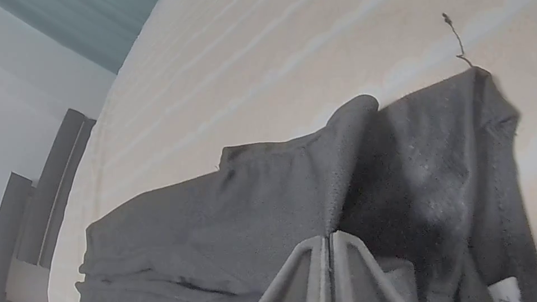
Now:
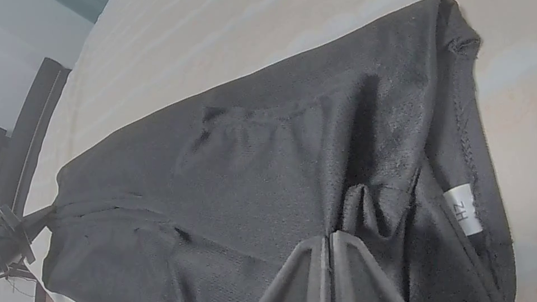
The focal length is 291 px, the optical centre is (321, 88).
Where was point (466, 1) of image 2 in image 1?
[500, 69]
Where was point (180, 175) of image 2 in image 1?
[211, 257]
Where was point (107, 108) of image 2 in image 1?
[131, 171]
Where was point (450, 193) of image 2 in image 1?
[494, 288]
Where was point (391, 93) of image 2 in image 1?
[427, 182]
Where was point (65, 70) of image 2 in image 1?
[89, 121]
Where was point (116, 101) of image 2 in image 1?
[140, 164]
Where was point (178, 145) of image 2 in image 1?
[207, 225]
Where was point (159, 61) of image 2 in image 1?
[181, 126]
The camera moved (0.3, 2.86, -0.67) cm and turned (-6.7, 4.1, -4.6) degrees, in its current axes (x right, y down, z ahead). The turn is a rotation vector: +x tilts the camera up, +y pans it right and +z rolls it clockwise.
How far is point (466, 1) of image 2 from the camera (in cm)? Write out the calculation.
Match in image 1: (500, 69)
Lens distortion: too large to triangulate
Estimated depth: about 14.7 cm
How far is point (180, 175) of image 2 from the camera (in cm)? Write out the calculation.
Match in image 1: (211, 257)
Lens distortion: too large to triangulate
Estimated depth: about 19.5 cm
